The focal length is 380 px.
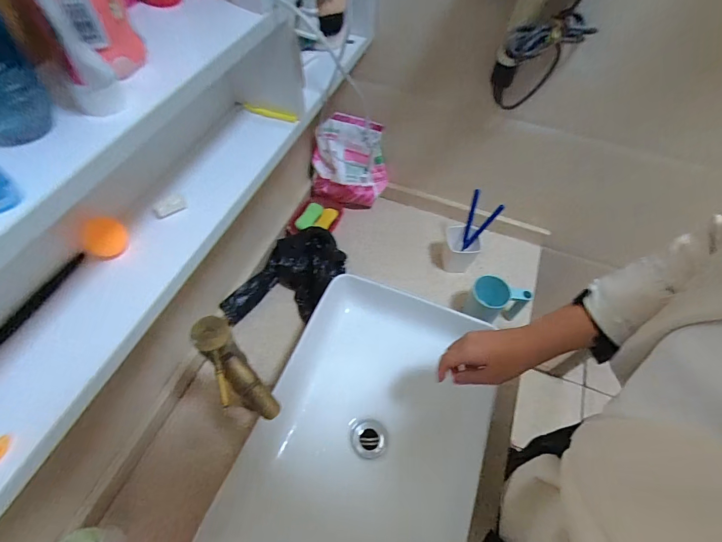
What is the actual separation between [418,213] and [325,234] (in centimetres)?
26.8

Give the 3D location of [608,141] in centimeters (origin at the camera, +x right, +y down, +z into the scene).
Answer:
(43.6, -22.9, 66.5)

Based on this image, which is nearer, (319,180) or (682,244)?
(682,244)

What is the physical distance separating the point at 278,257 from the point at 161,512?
1.568 feet

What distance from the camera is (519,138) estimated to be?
0.702 metres

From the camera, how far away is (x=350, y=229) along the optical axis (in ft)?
2.932

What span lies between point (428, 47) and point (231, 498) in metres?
0.746

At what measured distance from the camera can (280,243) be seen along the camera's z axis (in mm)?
792

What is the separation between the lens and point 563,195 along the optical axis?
0.787 meters

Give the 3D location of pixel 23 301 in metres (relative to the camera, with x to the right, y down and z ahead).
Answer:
(-0.313, 0.028, 0.350)

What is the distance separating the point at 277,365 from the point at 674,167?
0.821 metres

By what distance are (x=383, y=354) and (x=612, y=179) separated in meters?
0.557

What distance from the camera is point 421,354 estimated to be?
712mm

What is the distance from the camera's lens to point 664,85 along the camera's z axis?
56.9cm

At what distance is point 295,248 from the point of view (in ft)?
2.620

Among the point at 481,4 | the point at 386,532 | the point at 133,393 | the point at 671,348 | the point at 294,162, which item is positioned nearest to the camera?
the point at 671,348

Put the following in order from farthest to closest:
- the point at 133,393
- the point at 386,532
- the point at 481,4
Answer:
the point at 133,393
the point at 386,532
the point at 481,4

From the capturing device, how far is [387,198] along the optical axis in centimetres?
96.2

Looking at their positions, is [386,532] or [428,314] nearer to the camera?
[386,532]

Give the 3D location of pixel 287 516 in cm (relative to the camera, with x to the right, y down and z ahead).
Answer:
(-10.6, 35.5, 54.5)

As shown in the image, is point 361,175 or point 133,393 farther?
point 361,175

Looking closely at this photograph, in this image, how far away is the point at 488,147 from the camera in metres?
0.731

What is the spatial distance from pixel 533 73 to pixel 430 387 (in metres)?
0.553
